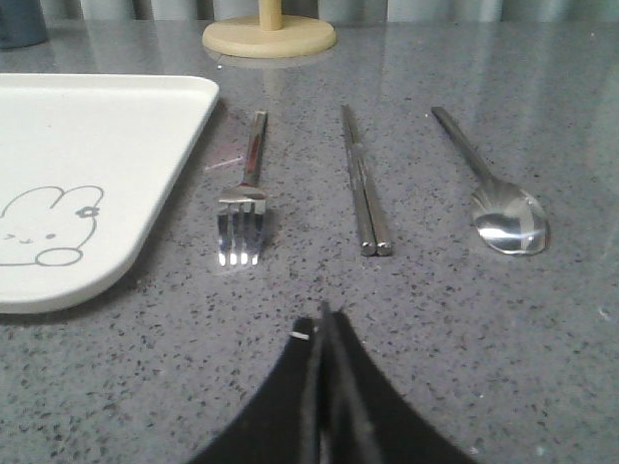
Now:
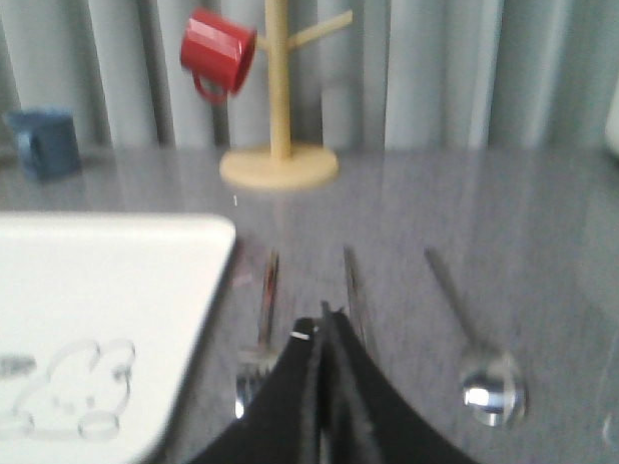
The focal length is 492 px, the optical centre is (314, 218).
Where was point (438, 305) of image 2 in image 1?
[446, 155]
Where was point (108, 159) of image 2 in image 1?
[79, 30]
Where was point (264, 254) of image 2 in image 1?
[252, 113]
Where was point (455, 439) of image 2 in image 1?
[464, 268]
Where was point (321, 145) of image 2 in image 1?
[316, 17]
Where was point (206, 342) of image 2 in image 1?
[185, 187]
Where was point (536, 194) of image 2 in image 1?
[554, 61]
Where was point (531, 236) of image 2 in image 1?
[549, 96]
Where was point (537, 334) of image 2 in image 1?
[557, 179]
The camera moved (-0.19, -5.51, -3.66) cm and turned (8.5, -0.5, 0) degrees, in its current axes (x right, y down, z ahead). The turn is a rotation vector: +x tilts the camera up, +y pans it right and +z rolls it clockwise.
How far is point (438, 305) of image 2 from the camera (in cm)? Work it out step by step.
In image 1: (446, 155)
Lens distortion: small
Corrected for the turn = (446, 155) rotated by (-8.5, 0.5, 0) degrees = (450, 228)
Disparity in y = 228 - 305 = -77 px
Pixels from centre = 228 - 218 = 10 px
Depth = (focal length * move down - pixels from centre * move ahead) / disparity = (492 * (-5.51) - 10 * (-3.66)) / (-77) = (-2710.92 - (-36.6)) / (-77) = -2674.32 / (-77) = 34.7 cm
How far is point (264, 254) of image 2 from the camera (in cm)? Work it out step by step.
In image 1: (252, 113)
Lens distortion: small
Corrected for the turn = (252, 113) rotated by (-8.5, 0.5, 0) degrees = (258, 188)
Disparity in y = 188 - 254 = -66 px
Pixels from centre = 188 - 218 = -30 px
Depth = (focal length * move down - pixels from centre * move ahead) / disparity = (492 * (-5.51) - (-30) * (-3.66)) / (-66) = (-2710.92 - 109.8) / (-66) = -2820.72 / (-66) = 42.7 cm
